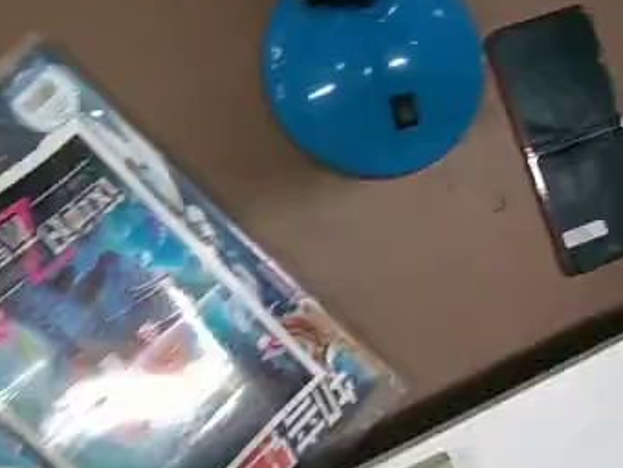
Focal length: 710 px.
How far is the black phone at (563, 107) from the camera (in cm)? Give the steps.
True span ~ 16.7 cm
Opposite edges: (533, 19), (616, 258)
Span in the image = sqrt((616 - 533)**2 + (258 - 19)**2) = 253 px
Depth = focal length * true span / span in the image = 710 * 16.7 / 253 = 46.9 cm
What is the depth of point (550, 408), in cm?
35.5
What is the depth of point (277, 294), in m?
0.43
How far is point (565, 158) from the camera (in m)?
0.47
